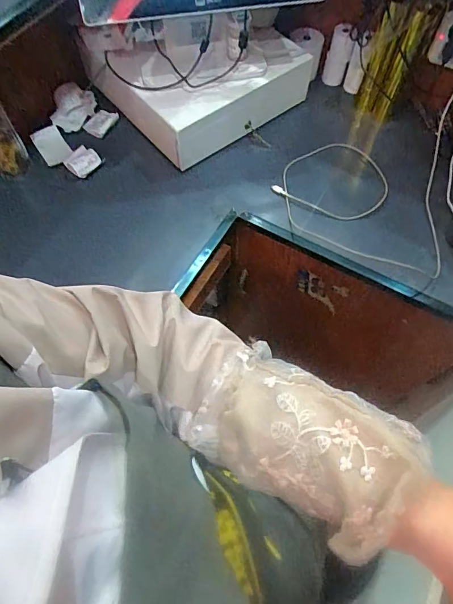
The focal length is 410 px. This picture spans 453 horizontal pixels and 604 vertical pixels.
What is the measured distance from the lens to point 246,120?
812mm

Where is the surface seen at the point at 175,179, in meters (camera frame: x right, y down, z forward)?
(-0.100, -0.238, 0.804)

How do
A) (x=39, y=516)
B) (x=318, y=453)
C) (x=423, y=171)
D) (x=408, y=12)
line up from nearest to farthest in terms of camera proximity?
(x=39, y=516) → (x=318, y=453) → (x=408, y=12) → (x=423, y=171)

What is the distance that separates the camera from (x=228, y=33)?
72.5 cm

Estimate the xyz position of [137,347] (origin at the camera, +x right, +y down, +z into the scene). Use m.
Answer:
(-0.066, 0.034, 0.308)

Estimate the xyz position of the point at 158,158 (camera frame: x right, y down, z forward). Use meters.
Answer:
(-0.137, -0.290, 0.837)

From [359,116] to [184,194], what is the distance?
1.380 feet

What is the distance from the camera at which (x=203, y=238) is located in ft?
2.475

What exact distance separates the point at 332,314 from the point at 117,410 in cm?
72.8

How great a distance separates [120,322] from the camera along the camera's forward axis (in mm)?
309

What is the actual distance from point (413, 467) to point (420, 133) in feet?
2.807

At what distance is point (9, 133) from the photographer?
75.6 cm

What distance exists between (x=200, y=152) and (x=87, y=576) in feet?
2.435

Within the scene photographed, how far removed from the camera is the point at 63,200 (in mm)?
829

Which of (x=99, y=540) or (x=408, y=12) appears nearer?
(x=99, y=540)

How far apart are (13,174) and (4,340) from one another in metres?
0.708

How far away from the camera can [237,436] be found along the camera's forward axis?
0.301 metres

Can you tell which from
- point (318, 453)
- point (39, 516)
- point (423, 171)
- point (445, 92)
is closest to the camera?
point (39, 516)

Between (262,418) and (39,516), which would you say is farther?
(262,418)

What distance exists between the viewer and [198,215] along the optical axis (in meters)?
0.787

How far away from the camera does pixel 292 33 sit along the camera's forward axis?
33.86 inches

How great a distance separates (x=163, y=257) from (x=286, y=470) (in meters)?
0.573

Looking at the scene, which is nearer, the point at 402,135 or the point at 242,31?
the point at 242,31
